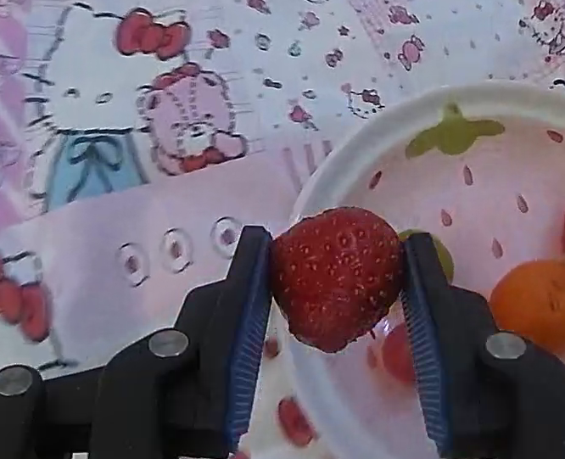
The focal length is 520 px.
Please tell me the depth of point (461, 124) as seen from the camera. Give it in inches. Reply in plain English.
The depth is 9 inches.
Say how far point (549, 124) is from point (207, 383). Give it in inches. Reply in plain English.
Around 8 inches.
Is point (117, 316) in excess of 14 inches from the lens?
No
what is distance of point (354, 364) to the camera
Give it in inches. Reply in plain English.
Close to 8 inches.
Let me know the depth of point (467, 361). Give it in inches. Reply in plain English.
3 inches from the camera.
